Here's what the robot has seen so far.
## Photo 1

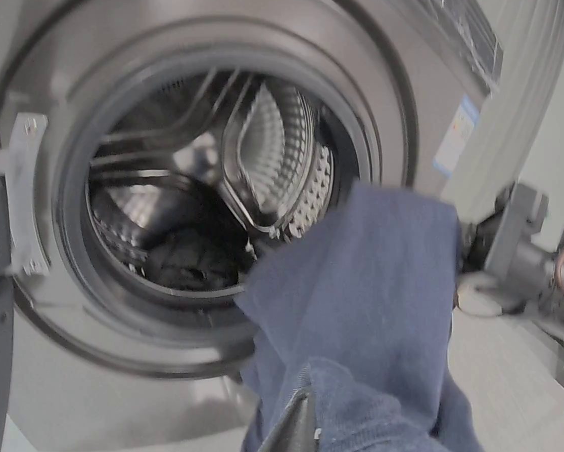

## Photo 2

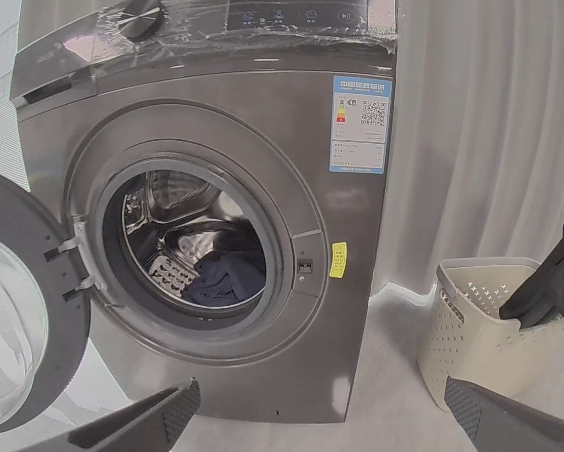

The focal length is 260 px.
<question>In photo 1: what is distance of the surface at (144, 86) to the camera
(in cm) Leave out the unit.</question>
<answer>16.6</answer>
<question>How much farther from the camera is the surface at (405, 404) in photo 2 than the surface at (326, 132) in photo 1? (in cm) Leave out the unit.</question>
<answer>26.7</answer>
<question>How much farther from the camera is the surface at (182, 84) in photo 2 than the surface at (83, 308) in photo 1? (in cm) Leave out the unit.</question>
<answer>7.1</answer>
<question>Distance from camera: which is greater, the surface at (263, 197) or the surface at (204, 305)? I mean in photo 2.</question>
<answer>surface at (204, 305)</answer>
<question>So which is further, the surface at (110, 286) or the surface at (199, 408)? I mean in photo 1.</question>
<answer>surface at (199, 408)</answer>
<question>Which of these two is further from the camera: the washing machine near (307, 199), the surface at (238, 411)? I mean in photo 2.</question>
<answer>surface at (238, 411)</answer>
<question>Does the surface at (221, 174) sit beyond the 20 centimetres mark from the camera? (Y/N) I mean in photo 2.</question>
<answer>Y</answer>
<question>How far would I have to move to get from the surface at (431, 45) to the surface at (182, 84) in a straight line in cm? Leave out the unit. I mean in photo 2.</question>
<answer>85.9</answer>
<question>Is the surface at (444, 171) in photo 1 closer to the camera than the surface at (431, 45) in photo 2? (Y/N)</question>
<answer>Y</answer>
